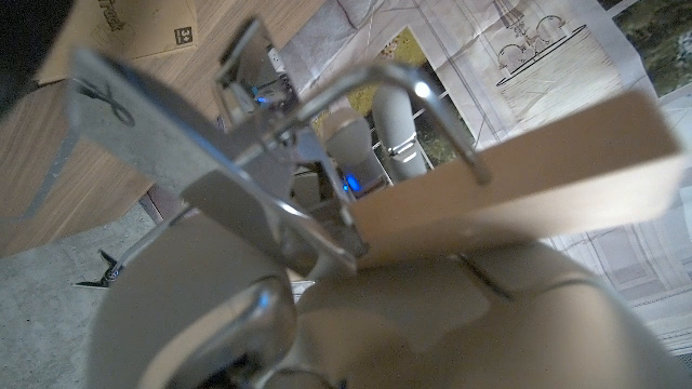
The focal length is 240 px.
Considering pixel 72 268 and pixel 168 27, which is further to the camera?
pixel 72 268

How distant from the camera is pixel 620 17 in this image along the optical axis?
12.01 inches

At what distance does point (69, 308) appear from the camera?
0.644m

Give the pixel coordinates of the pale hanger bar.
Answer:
(562, 177)

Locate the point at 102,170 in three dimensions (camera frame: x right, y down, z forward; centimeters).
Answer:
(-50.1, -5.9, 50.5)

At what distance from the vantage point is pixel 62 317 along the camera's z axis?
628 millimetres

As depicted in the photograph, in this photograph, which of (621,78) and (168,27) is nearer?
(168,27)

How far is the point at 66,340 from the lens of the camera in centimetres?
61.8

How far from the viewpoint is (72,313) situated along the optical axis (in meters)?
0.644

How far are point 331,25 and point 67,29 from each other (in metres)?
0.385

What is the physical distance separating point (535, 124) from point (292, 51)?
45.3 cm

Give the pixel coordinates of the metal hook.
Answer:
[421,92]

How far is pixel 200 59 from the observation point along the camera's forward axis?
0.396 meters

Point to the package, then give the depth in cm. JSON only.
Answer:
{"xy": [146, 26], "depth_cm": 22.0}

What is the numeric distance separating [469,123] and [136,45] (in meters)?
0.426

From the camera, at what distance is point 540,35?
0.333 m

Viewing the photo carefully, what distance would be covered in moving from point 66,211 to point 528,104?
951mm

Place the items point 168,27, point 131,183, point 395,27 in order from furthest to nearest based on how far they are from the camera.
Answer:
point 131,183
point 395,27
point 168,27

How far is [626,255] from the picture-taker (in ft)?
1.366

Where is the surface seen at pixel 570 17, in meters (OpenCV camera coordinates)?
(0.306, -0.224, 0.321)
